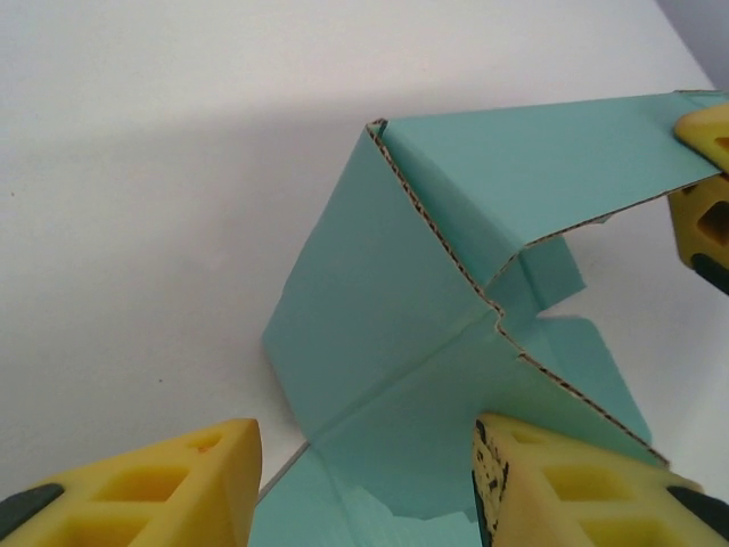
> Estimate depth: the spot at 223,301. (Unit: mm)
164 millimetres.
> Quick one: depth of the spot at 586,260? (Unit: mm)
278 millimetres.
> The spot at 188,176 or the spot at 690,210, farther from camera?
The spot at 188,176.
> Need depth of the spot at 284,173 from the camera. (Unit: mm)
195 millimetres.
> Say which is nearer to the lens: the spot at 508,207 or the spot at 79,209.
The spot at 508,207.
